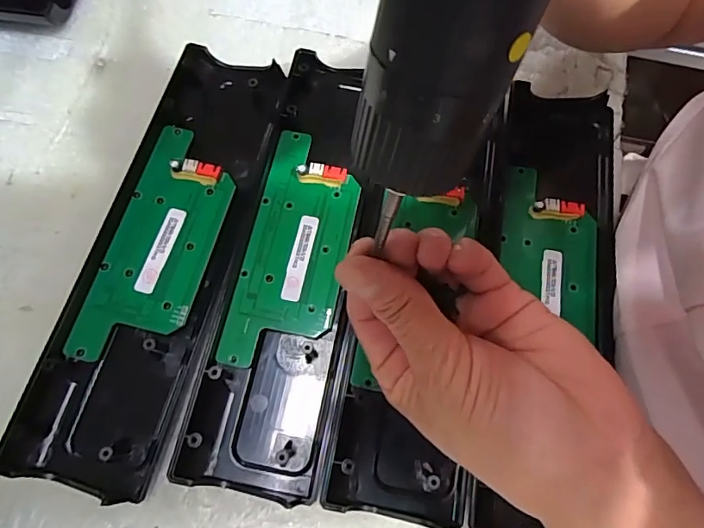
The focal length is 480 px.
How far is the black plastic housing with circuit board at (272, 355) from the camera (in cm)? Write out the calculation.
Opposite edges: (325, 64), (236, 492)
Physical size ≈ 24.4 cm
Size in pixels = √((325 − 236)² + (492 − 64)²) = 437 px
Distance = focal length × physical size ÷ size in pixels = 480 × 24.4 ÷ 437 = 26.8 cm
